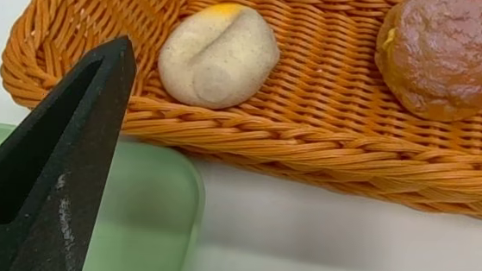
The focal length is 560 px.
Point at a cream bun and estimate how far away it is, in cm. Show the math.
Pixel: (218, 54)
Endpoints: (163, 85), (272, 31)
Apparent span = √((272 - 163)² + (85 - 31)²) = 122 px
Actual span ≈ 6.7 cm
Depth = focal length × actual span / apparent span = 560 × 6.7 / 122 = 30.8 cm
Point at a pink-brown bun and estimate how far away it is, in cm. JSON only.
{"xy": [447, 51], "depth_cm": 28.8}
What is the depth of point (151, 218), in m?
0.299
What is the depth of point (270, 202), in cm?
31.2
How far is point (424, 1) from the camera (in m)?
0.307
